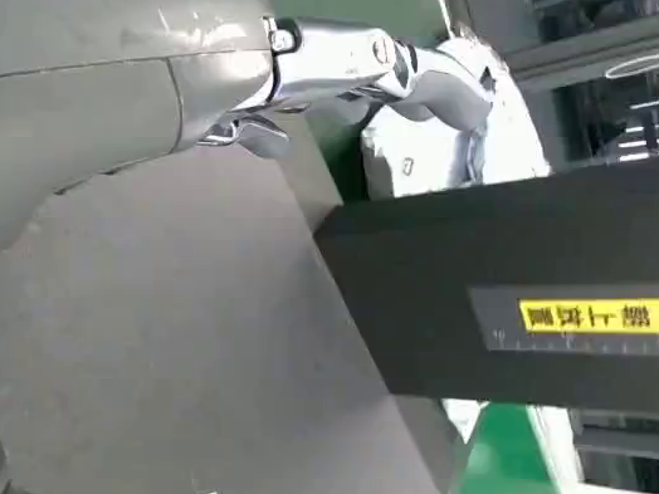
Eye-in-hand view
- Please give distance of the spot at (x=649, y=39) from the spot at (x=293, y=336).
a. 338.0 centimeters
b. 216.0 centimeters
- b
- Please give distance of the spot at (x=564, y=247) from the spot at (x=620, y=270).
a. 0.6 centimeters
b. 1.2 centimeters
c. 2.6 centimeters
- c
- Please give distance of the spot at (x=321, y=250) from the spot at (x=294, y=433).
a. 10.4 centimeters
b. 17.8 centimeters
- a
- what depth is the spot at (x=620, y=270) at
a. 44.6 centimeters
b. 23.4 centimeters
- b
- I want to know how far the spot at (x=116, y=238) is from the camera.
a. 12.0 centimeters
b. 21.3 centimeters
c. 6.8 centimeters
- b
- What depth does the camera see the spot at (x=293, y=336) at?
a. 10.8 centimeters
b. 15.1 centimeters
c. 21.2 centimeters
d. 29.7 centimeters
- d
